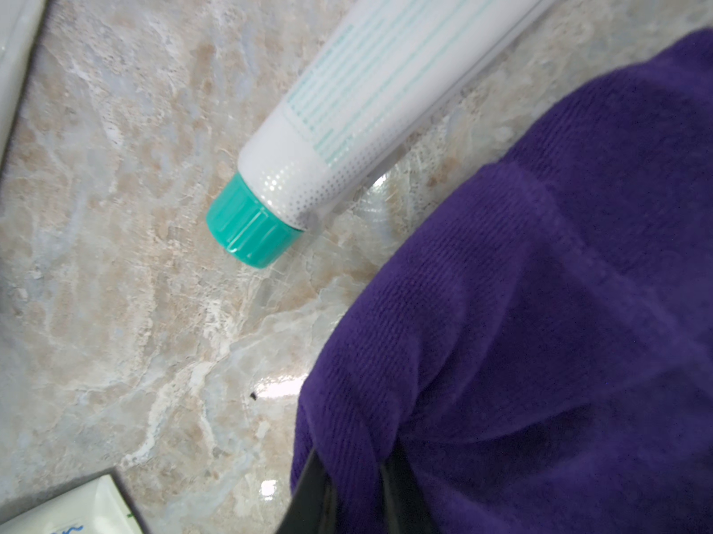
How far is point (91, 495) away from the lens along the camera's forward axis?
0.184 metres

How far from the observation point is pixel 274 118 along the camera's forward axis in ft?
0.317

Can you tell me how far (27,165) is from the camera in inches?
5.79

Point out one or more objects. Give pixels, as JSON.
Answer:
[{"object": "purple cloth", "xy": [601, 277]}]

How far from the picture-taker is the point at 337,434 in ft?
0.239

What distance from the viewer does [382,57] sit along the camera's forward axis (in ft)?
0.284

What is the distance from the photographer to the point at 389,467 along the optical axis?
0.077 m

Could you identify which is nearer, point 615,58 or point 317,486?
point 317,486

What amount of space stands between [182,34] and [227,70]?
0.072 feet

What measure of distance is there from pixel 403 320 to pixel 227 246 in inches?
2.57

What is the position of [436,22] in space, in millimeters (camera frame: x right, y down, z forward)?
(23, -64, 83)

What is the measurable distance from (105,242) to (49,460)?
0.472 feet

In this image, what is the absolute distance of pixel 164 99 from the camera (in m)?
0.126

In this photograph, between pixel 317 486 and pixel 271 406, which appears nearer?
pixel 317 486

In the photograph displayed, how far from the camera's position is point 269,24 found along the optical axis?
0.367 ft

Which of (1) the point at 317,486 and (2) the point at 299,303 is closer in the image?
(1) the point at 317,486

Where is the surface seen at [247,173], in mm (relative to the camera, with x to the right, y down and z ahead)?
(-35, -28, 99)

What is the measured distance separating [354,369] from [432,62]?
0.086 metres
